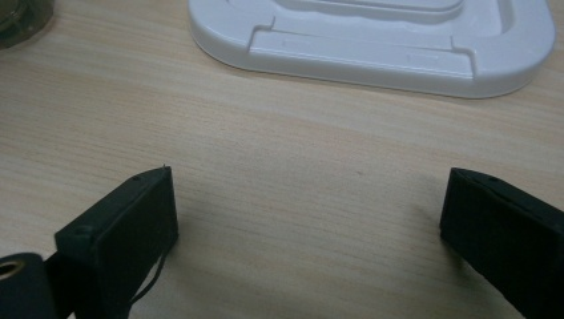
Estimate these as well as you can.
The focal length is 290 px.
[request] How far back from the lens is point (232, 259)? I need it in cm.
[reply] 9.4 centimeters
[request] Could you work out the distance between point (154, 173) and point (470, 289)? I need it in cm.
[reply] 10.0 centimeters
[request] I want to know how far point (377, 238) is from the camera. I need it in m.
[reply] 0.097 meters
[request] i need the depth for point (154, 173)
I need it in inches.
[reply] 3.0 inches
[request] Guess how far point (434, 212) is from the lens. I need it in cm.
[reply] 10.1 centimeters
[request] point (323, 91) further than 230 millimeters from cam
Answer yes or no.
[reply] no
